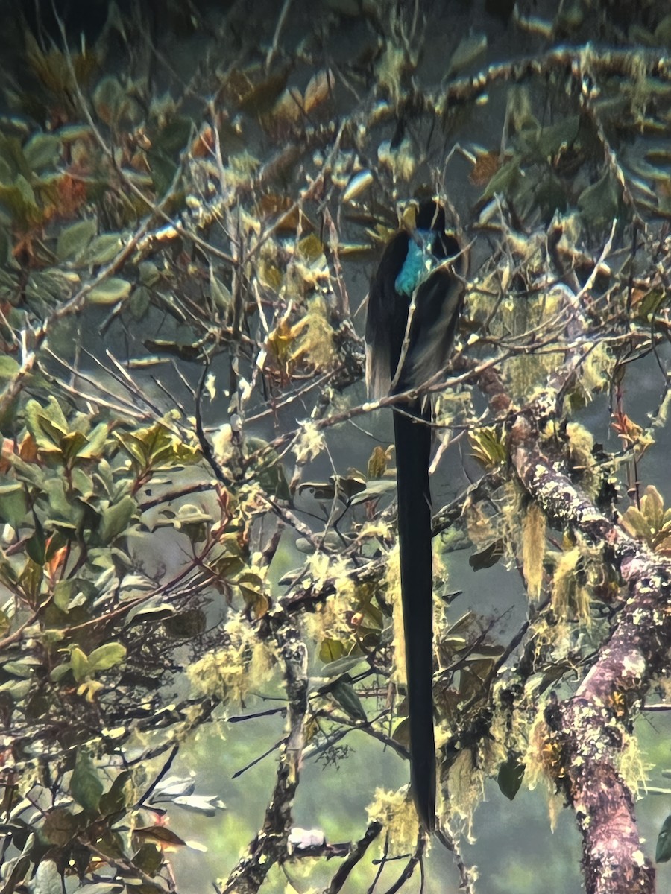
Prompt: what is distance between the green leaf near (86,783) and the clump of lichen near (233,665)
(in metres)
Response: 0.23 m or so.

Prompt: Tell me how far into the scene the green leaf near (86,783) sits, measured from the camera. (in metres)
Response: 1.43 m from the camera.

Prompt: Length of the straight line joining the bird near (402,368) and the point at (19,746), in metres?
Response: Close to 0.68 m.

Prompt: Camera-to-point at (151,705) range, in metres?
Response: Roughly 1.55 m from the viewpoint.

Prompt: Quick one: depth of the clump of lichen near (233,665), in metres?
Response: Maybe 1.53 m.

